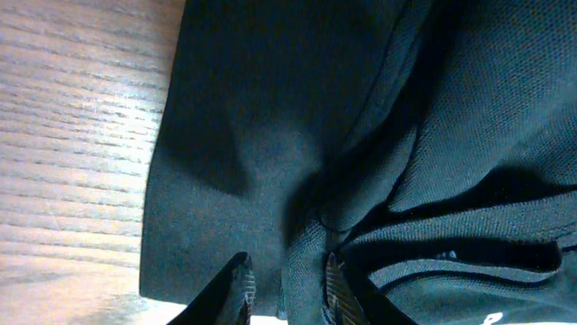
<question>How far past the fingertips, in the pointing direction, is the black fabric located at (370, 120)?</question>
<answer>Approximately 2.5 centimetres</answer>
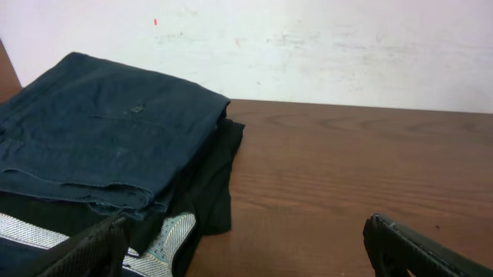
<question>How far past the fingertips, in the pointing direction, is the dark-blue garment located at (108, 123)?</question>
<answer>Approximately 18.1 centimetres</answer>
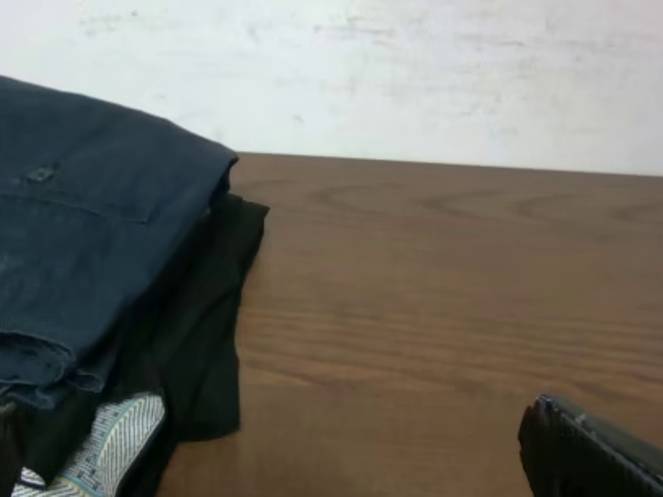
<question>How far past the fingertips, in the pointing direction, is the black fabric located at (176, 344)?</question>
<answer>Approximately 15.8 centimetres</answer>
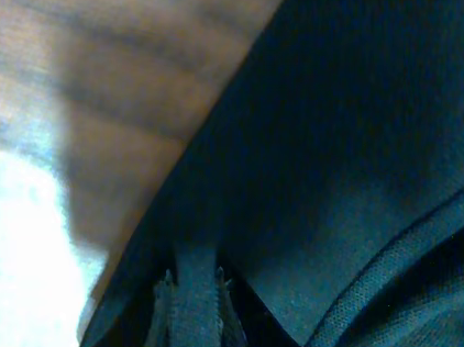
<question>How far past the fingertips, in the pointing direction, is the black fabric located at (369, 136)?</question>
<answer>Approximately 1.6 centimetres</answer>
